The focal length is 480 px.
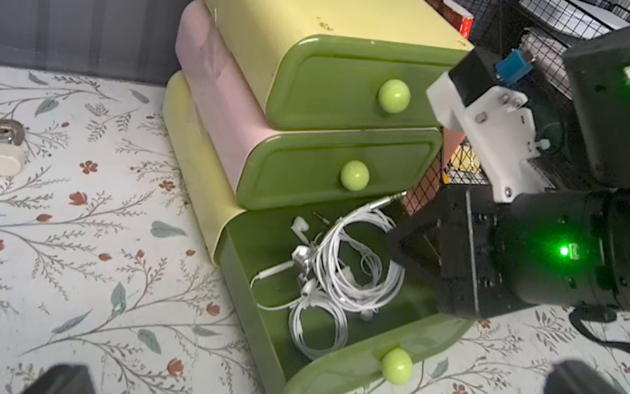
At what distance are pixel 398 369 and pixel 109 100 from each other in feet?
1.31

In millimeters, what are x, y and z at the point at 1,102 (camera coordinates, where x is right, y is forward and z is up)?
(-317, 470, 91)

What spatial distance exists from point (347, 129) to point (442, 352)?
0.22 m

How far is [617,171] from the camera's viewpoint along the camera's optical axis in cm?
19.8

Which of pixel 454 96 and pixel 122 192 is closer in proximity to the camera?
pixel 454 96

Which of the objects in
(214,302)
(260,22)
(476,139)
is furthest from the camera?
(214,302)

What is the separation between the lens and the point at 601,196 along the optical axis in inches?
9.42

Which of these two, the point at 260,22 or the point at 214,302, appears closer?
the point at 260,22

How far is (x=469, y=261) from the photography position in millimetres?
260

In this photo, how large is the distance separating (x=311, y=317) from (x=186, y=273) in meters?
0.11

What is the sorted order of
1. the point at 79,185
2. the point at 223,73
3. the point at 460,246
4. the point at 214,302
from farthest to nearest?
the point at 79,185
the point at 214,302
the point at 223,73
the point at 460,246

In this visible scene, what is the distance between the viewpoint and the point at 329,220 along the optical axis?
0.51 m

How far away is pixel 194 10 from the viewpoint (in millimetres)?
425

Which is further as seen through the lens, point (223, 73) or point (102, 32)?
point (102, 32)

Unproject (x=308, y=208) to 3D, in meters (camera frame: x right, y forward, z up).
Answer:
(-0.007, 0.504, -0.008)

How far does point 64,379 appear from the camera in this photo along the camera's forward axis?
0.306ft

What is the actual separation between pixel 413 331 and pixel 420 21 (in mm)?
224

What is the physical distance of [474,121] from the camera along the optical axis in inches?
11.52

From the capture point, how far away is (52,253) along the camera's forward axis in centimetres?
38.7

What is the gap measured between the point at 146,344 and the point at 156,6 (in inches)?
14.43

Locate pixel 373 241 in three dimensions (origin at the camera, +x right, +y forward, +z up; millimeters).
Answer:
(61, 509, -40)

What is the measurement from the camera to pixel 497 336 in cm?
49.9

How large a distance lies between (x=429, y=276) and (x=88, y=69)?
1.577 ft
